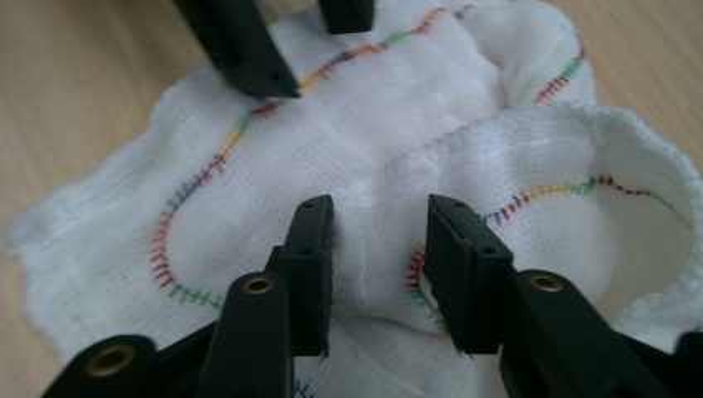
Measured from the camera, the closer of pixel x=587, y=155 and pixel x=292, y=228 is pixel x=292, y=228.
Depth comparison of pixel x=27, y=82 and pixel x=295, y=364: the farther is pixel x=27, y=82.
The estimated depth of pixel x=257, y=160 from the camera is 11 centimetres.
The camera sees pixel x=146, y=130 at a depth of 12 centimetres.
In this image, the depth of pixel x=62, y=322 is roughly 9 centimetres.
The straight-line distance between pixel x=146, y=130 and pixel x=587, y=155 is 14 centimetres.
The Euclidean distance from pixel x=292, y=228 to pixel x=257, y=160 measures 3 centimetres.
